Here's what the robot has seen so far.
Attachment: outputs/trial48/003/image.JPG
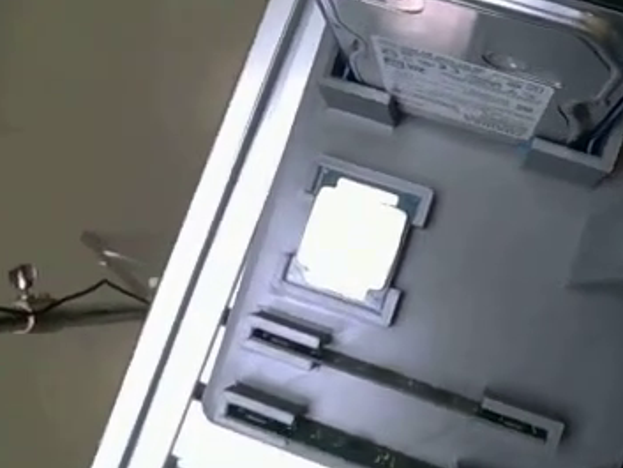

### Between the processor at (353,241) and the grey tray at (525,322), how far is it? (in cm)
The real-world distance between the grey tray at (525,322) and the processor at (353,241) is approximately 8.4 centimetres.

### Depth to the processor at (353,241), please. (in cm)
The depth of the processor at (353,241) is 30.9 centimetres.

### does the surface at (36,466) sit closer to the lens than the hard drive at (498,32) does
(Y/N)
N

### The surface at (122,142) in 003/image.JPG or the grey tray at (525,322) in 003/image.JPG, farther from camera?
Of the surface at (122,142) in 003/image.JPG and the grey tray at (525,322) in 003/image.JPG, the one farther from the camera is the surface at (122,142) in 003/image.JPG.

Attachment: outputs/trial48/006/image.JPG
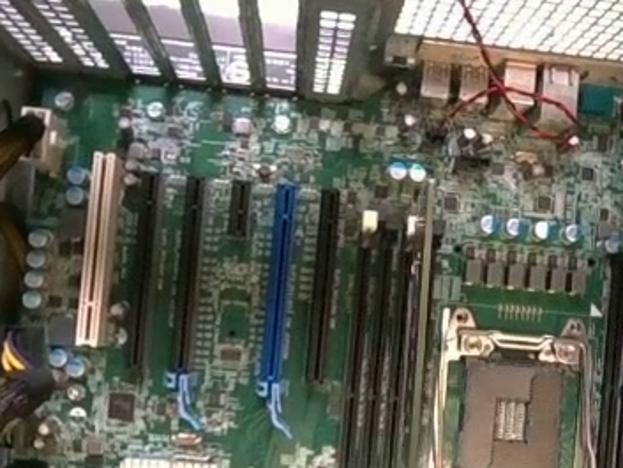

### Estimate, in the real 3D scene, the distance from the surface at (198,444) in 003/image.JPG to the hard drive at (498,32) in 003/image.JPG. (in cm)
Straight-line distance, the surface at (198,444) in 003/image.JPG to the hard drive at (498,32) in 003/image.JPG: 23.8 centimetres.

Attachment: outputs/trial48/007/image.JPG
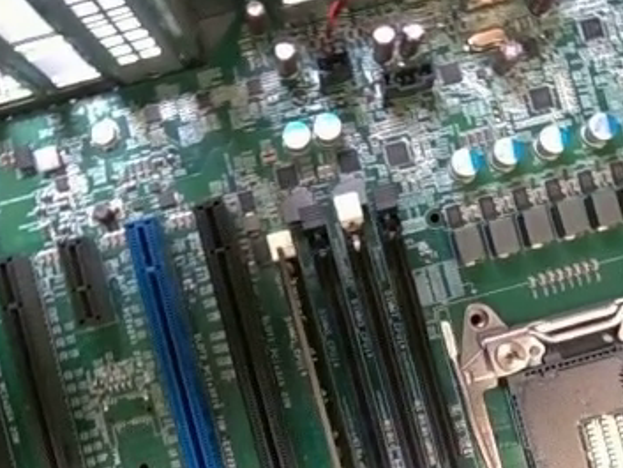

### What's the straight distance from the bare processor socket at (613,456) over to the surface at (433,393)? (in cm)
The distance from the bare processor socket at (613,456) to the surface at (433,393) is 5.7 centimetres.

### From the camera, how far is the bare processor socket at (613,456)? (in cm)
The bare processor socket at (613,456) is at a depth of 19.4 centimetres.

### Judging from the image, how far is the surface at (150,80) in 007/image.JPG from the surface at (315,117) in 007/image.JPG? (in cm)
distance from the surface at (150,80) in 007/image.JPG to the surface at (315,117) in 007/image.JPG is roughly 5.1 centimetres

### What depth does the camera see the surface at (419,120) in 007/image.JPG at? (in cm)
The surface at (419,120) in 007/image.JPG sits 21.2 centimetres from the camera.

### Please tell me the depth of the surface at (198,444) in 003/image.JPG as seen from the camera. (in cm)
The camera's distance to the surface at (198,444) in 003/image.JPG comes out to 33.6 centimetres.

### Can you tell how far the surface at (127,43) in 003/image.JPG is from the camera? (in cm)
The surface at (127,43) in 003/image.JPG has a depth from the camera of 126.5 centimetres.

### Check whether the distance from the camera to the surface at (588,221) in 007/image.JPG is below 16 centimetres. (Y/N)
N

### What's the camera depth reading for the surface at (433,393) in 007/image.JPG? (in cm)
The surface at (433,393) in 007/image.JPG appears at a camera distance of 19.4 centimetres.

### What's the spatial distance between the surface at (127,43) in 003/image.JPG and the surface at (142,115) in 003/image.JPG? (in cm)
The surface at (142,115) in 003/image.JPG lies at a distance from the surface at (127,43) in 003/image.JPG of about 13.1 centimetres.

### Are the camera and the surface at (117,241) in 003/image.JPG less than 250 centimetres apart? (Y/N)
Y

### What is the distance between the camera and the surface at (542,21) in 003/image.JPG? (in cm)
The surface at (542,21) in 003/image.JPG sits 17.8 centimetres from the camera.

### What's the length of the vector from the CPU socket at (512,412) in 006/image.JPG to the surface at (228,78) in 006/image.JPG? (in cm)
The estimated distance from the surface at (228,78) in 006/image.JPG to the CPU socket at (512,412) in 006/image.JPG is 20.3 centimetres.

